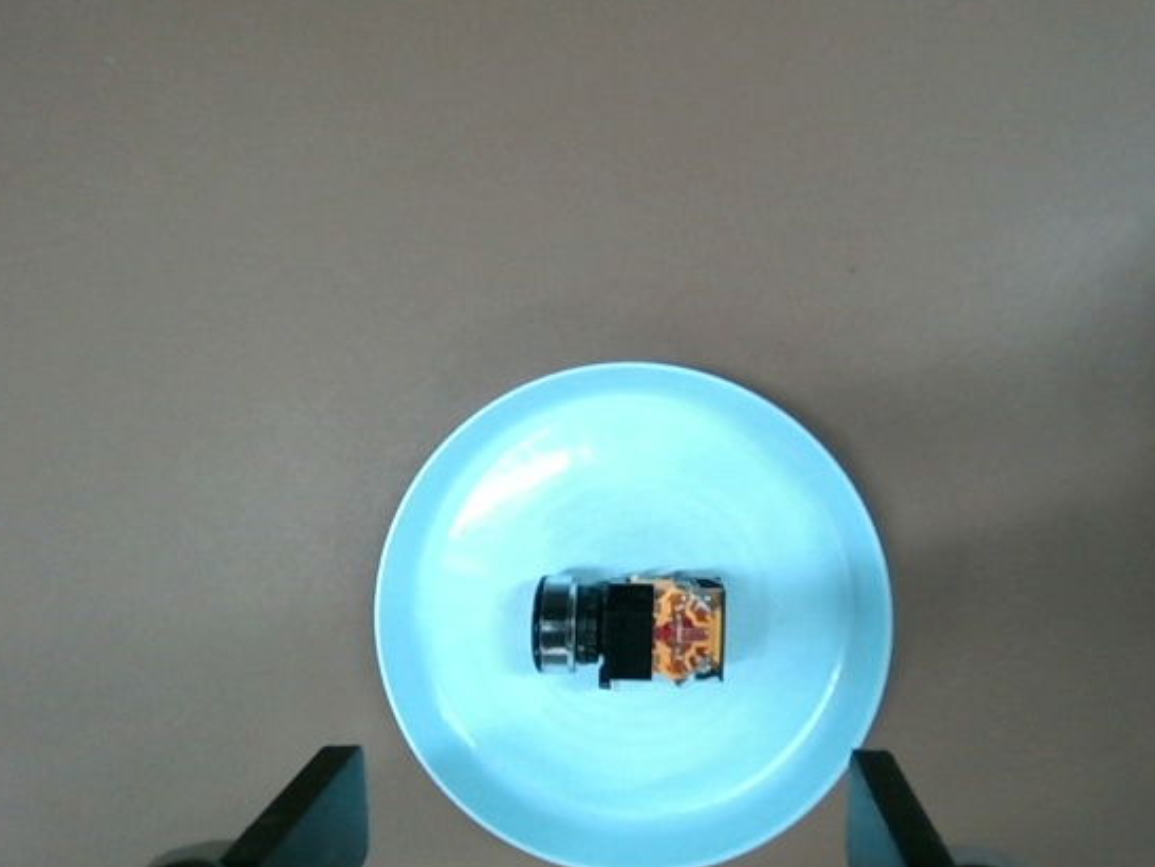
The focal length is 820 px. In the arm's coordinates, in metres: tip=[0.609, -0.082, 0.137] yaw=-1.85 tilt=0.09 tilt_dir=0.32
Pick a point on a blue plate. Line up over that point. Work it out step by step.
Blue plate: at (472, 601)
Going straight down, the gripper lands at: (645, 663)
Error right in the image ≈ -0.065 m
Error up in the image ≈ 0.018 m
Image right, in the arm's axes = (cos(yaw), sin(yaw)) = (cos(-1.85), sin(-1.85)) = (-0.276, -0.961)
Image up, in the arm's axes = (-sin(yaw), cos(yaw)) = (0.961, -0.276)
Move = error right * image right + error up * image up = -0.065 * (-0.276, -0.961) + 0.018 * (0.961, -0.276) = (0.035, 0.057) m
Target = tip + move = (0.609, -0.082) + (0.035, 0.057) = (0.644, -0.025) m
Distance to move = sqrt(0.035^2 + 0.057^2) = 0.067 m
Already lined up (within 0.02 m)? 0.067 >= 0.02, so no
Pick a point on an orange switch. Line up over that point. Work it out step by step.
Orange switch: at (635, 629)
Going straight down, the gripper lands at: (645, 663)
Error right in the image ≈ -0.003 m
Error up in the image ≈ 0.012 m
Image right, in the arm's axes = (cos(yaw), sin(yaw)) = (cos(-1.85), sin(-1.85)) = (-0.276, -0.961)
Image up, in the arm's axes = (-sin(yaw), cos(yaw)) = (0.961, -0.276)
Move = error right * image right + error up * image up = -0.003 * (-0.276, -0.961) + 0.012 * (0.961, -0.276) = (0.012, 0.000) m
Target = tip + move = (0.609, -0.082) + (0.012, 0.000) = (0.621, -0.082) m
Distance to move = sqrt(0.012^2 + 0.000^2) = 0.012 m
Already lined up (within 0.02 m)? 0.012 < 0.02, so yes
